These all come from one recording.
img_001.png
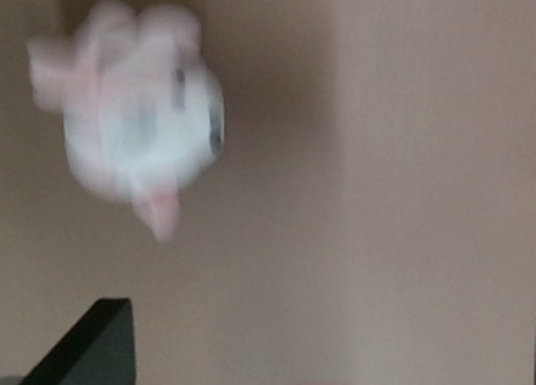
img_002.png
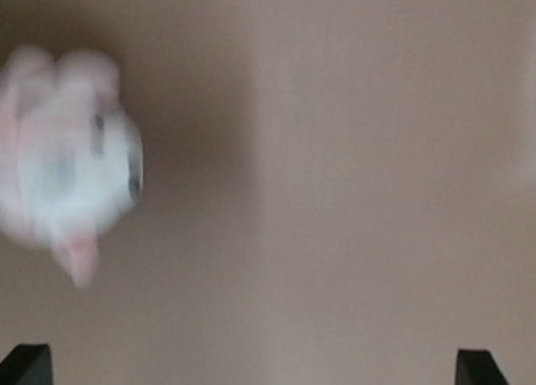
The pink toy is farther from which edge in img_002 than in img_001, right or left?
right

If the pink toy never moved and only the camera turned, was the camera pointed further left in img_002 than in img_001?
no

